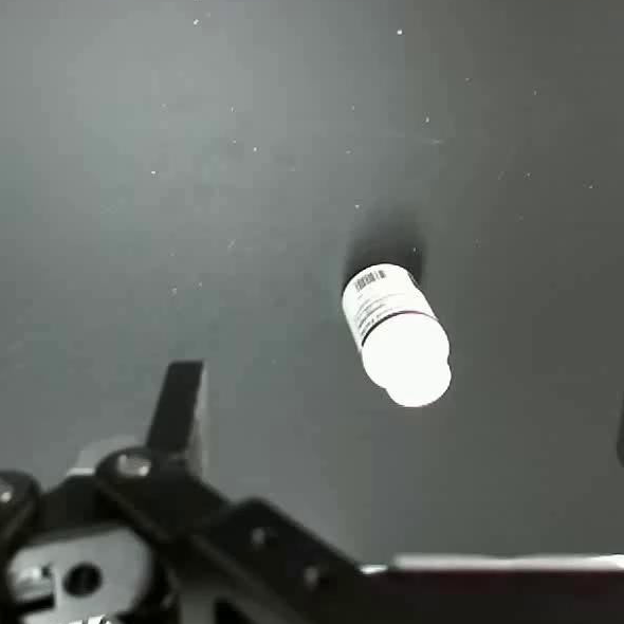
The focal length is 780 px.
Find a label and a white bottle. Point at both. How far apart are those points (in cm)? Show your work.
Label: at (380, 296), depth: about 51.8 cm
White bottle: at (399, 333), depth: about 49.0 cm
Difference across the image: about 2.5 cm
Depth difference = 51.8 - 49.0 = 2.8 cm
Distance = sqrt(difference across the image^2 + depth difference^2) = sqrt(2.5^2 + 2.8^2) = 3.8 cm
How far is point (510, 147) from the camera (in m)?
0.519
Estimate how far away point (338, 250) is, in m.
0.541
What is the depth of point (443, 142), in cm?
51.0
